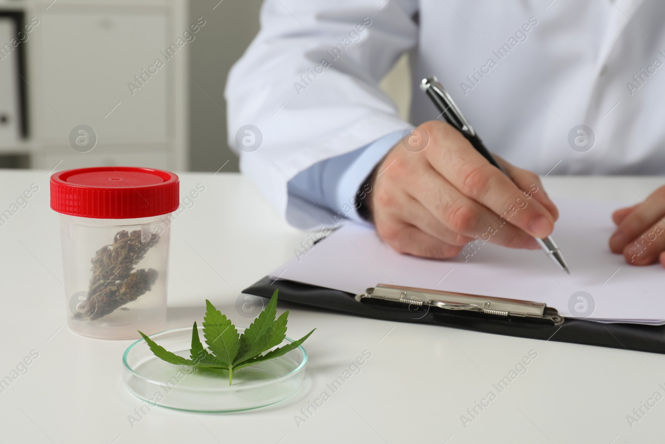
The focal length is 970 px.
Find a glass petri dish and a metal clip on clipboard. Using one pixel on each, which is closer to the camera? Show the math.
Glass petri dish: at (209, 383), depth ≈ 44.1 cm
Metal clip on clipboard: at (461, 301), depth ≈ 52.2 cm
Depths: 44.1 < 52.2
Closer to the camera: glass petri dish
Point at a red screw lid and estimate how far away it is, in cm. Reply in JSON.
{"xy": [114, 192], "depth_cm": 46.6}
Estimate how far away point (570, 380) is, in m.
0.47
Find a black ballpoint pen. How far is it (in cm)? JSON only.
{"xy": [480, 147], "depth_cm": 62.1}
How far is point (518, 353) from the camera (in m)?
0.49
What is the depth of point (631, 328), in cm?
50.8
